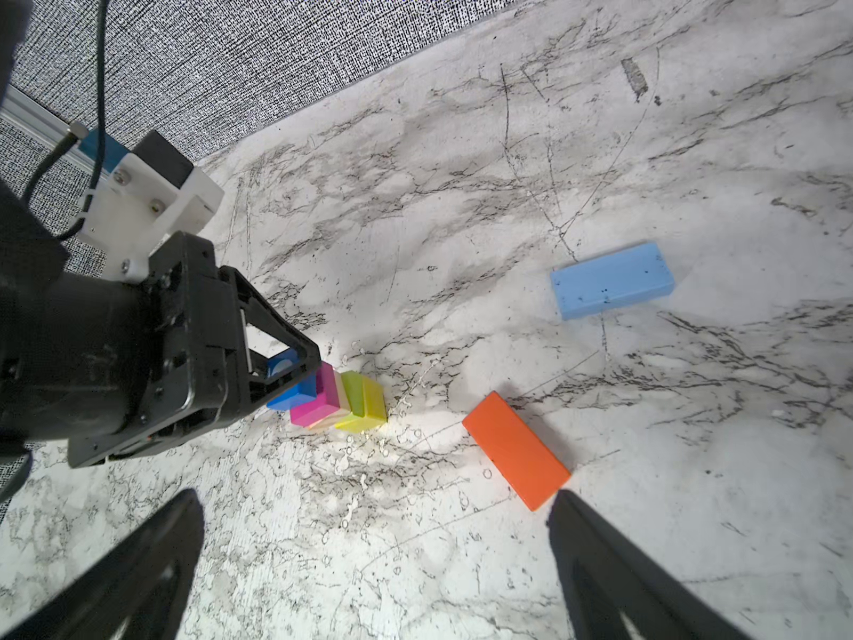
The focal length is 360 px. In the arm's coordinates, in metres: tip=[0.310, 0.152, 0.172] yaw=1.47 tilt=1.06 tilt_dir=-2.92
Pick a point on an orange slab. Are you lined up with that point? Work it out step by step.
Orange slab: pixel (536, 474)
Spot straight below the gripper: (504, 514)
Gap right in the picture: about 0.024 m
Gap up in the picture: about 0.019 m
Picture right, in the arm's axes = (cos(yaw), sin(yaw)) = (cos(1.47), sin(1.47)) = (0.101, 0.995)
Picture up, in the arm's axes = (-sin(yaw), cos(yaw)) = (-0.995, 0.101)
Move = gap right * picture right + gap up * picture up = 0.024 * (0.101, 0.995) + 0.019 * (-0.995, 0.101) = (-0.016, 0.026) m
Goal = tip + move = (0.310, 0.152) + (-0.016, 0.026) = (0.294, 0.178) m
Distance to move = sqrt((-0.016)^2 + 0.026^2) = 0.031 m
Lined up (within 0.02 m)? 0.031 >= 0.02, so no
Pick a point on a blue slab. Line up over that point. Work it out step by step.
Blue slab: pixel (628, 276)
Spot straight below the gripper: (504, 514)
Gap right in the picture: about 0.099 m
Gap up in the picture: about 0.117 m
Picture right, in the arm's axes = (cos(yaw), sin(yaw)) = (cos(1.47), sin(1.47)) = (0.101, 0.995)
Picture up, in the arm's axes = (-sin(yaw), cos(yaw)) = (-0.995, 0.101)
Move = gap right * picture right + gap up * picture up = 0.099 * (0.101, 0.995) + 0.117 * (-0.995, 0.101) = (-0.106, 0.110) m
Goal = tip + move = (0.310, 0.152) + (-0.106, 0.110) = (0.204, 0.262) m
Distance to move = sqrt((-0.106)^2 + 0.110^2) = 0.153 m
Lined up already (within 0.02 m)? 0.153 >= 0.02, so no
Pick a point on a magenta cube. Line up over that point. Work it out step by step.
Magenta cube: pixel (312, 412)
Spot straight below the gripper: (504, 514)
Gap right in the picture: about -0.091 m
Gap up in the picture: about 0.053 m
Picture right, in the arm's axes = (cos(yaw), sin(yaw)) = (cos(1.47), sin(1.47)) = (0.101, 0.995)
Picture up, in the arm's axes = (-sin(yaw), cos(yaw)) = (-0.995, 0.101)
Move = gap right * picture right + gap up * picture up = -0.091 * (0.101, 0.995) + 0.053 * (-0.995, 0.101) = (-0.062, -0.085) m
Goal = tip + move = (0.310, 0.152) + (-0.062, -0.085) = (0.248, 0.067) m
Distance to move = sqrt((-0.062)^2 + (-0.085)^2) = 0.105 m
Lined up already (within 0.02 m)? 0.105 >= 0.02, so no
